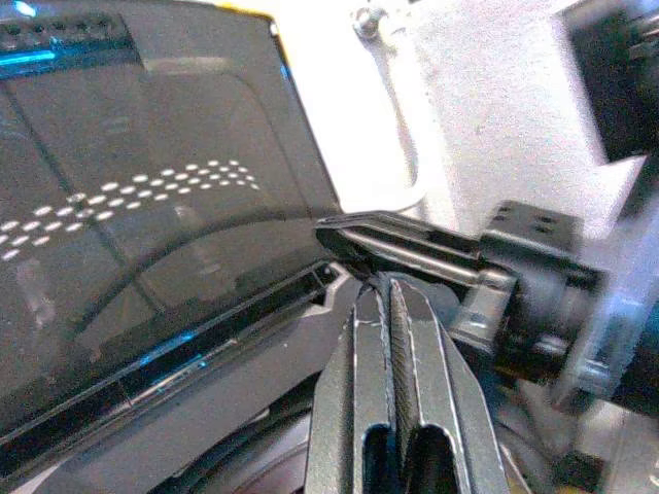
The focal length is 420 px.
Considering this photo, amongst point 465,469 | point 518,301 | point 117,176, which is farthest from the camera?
point 117,176

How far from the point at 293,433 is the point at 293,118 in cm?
33.2

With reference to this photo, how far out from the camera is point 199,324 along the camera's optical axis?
0.382 metres

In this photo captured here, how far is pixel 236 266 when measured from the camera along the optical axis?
0.406 metres

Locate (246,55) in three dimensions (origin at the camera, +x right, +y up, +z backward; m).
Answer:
(-0.084, 0.182, -0.395)

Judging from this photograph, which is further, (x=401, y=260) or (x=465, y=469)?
(x=401, y=260)

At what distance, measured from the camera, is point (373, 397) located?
6.8cm

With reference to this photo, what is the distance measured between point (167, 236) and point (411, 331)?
13.05 inches

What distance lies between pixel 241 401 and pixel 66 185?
0.234 metres

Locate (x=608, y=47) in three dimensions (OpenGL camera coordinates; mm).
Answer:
(80, 58, -122)

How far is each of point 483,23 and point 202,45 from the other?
1.538ft

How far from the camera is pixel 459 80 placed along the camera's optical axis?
700mm

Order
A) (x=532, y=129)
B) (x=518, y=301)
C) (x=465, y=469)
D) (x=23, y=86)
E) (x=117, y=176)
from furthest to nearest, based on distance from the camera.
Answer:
(x=532, y=129), (x=117, y=176), (x=23, y=86), (x=518, y=301), (x=465, y=469)

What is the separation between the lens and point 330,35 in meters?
0.637

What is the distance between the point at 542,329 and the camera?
132 millimetres

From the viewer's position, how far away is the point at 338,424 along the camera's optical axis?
65mm

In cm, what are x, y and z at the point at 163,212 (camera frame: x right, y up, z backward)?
(-15.0, 2.9, -36.2)

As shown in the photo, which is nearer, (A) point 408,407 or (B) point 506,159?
(A) point 408,407

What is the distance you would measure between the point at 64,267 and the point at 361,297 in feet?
1.027

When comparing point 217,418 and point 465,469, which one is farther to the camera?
point 217,418

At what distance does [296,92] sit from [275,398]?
1.013ft

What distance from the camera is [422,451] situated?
0.213 feet

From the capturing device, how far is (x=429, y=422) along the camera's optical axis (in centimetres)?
6.3
